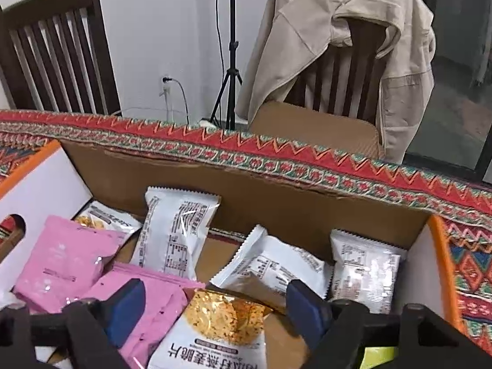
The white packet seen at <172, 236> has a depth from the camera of twenty-four centimetres.
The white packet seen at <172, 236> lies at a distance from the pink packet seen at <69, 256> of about eight centimetres.
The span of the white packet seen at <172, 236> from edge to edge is five centimetres.
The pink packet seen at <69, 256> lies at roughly twenty-two centimetres from the camera.
